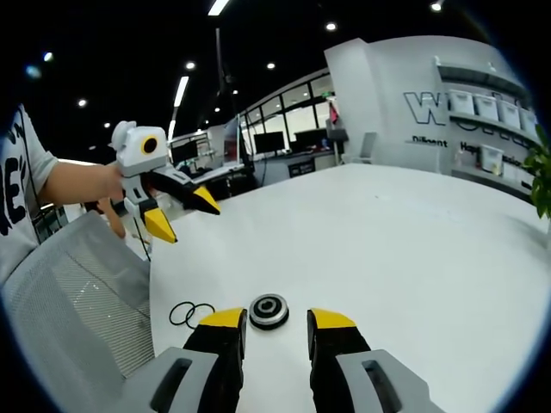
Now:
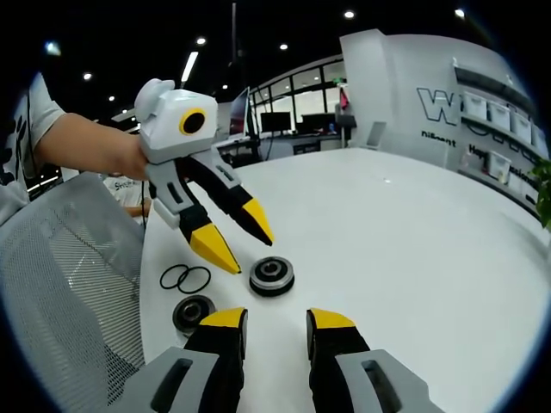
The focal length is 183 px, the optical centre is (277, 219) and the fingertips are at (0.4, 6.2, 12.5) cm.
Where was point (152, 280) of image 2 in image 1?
[161, 312]
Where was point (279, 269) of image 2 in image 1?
[274, 306]
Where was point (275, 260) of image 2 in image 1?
[271, 297]
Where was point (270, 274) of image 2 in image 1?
[267, 311]
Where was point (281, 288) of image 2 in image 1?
[277, 322]
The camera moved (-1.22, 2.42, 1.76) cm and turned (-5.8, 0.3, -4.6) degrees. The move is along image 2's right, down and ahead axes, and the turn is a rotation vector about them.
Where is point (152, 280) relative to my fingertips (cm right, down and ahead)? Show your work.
Match in image 1: (161, 312)
Lens distortion: too large to triangulate
Depth by eye ≈ 18.5 cm
Right of the camera ≈ -15.9 cm
Down from the camera ≈ 7.8 cm
From the fingertips = (right, down, depth) − fingertips = (-15.9, 7.8, 18.5) − (0.4, 6.2, 12.5) = (-16.3, 1.6, 6.0) cm
Would closing now pinch that exact spot? no
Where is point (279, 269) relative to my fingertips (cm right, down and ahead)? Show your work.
Match in image 1: (274, 306)
Lens distortion: too large to triangulate
Depth by eye ≈ 16.6 cm
Right of the camera ≈ 0.2 cm
Down from the camera ≈ 4.7 cm
From the fingertips = (right, down, depth) − fingertips = (0.2, 4.7, 16.6) − (0.4, 6.2, 12.5) = (-0.2, -1.5, 4.1) cm
Would closing now pinch that exact spot? no
